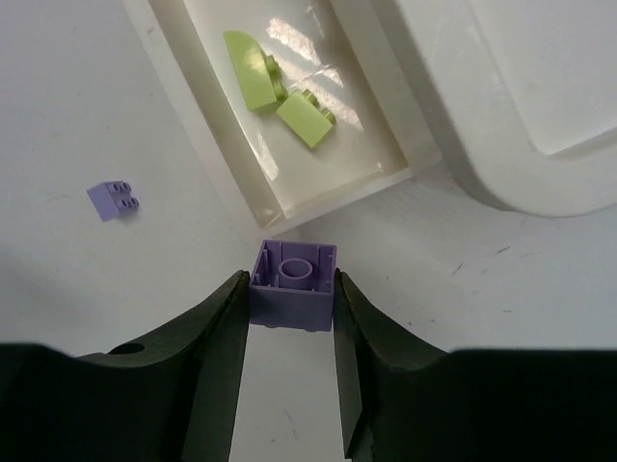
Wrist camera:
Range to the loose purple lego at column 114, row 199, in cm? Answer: 34.0 centimeters
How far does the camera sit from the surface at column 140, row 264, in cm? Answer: 38.1 centimeters
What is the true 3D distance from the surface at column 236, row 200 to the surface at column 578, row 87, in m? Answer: 0.157 meters
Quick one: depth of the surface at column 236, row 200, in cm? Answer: 20.9 centimeters
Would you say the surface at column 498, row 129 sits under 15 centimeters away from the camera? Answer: yes
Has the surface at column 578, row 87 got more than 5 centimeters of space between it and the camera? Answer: yes
